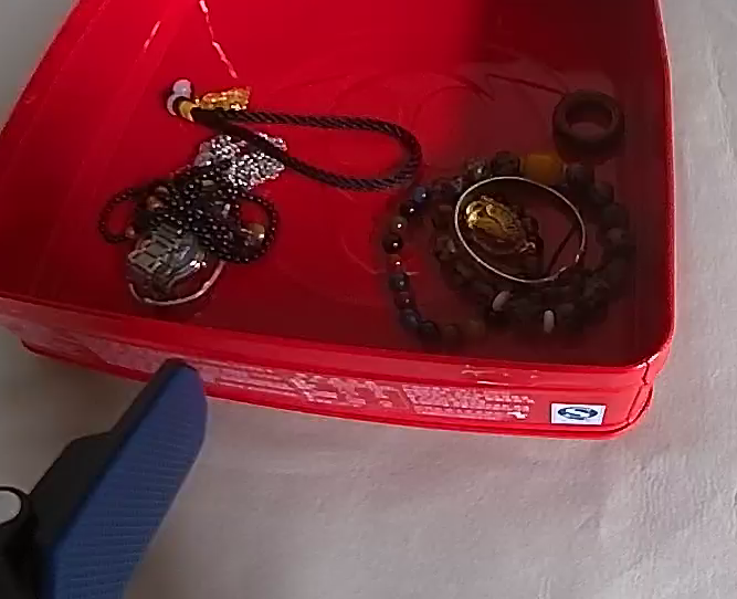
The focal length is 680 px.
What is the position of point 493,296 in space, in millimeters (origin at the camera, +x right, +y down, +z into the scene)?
(42, -1, 227)

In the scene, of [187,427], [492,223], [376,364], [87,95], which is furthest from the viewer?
[87,95]

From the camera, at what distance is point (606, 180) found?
9.55 inches

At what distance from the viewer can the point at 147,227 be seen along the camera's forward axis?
27.1 centimetres

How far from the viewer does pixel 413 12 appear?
31.3 cm

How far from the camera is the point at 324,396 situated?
209 mm

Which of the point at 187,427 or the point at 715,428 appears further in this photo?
the point at 715,428

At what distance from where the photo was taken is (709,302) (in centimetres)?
21.7

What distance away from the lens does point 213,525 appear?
22.5 centimetres

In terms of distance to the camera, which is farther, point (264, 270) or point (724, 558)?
point (264, 270)

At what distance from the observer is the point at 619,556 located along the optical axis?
0.190 metres

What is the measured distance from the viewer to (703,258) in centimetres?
22.4

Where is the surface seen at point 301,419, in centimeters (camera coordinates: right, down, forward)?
(-2.4, 4.2, 23.5)

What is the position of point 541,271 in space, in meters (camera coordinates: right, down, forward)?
(0.060, -0.009, 0.232)

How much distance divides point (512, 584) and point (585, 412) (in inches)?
2.38

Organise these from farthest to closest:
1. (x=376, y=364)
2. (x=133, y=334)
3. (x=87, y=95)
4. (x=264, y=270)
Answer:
1. (x=87, y=95)
2. (x=264, y=270)
3. (x=133, y=334)
4. (x=376, y=364)

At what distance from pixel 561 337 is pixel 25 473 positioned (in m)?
0.216

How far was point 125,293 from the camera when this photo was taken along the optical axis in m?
0.277

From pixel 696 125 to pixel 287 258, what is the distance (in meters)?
0.175

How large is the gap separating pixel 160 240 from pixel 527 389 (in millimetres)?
162

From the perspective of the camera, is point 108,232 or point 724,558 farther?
point 108,232

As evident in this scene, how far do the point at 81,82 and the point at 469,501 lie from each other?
240 mm

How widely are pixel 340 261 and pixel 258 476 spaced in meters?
0.087
